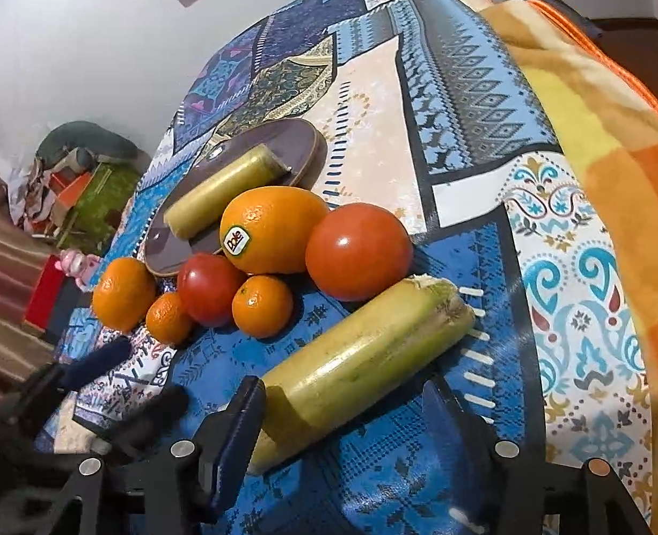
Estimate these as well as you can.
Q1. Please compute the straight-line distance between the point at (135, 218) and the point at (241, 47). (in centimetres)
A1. 38.4

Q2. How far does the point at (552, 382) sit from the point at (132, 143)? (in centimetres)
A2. 188.3

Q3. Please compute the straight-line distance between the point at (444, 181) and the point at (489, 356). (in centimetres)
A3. 9.8

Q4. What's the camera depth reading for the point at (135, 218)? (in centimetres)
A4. 46.6

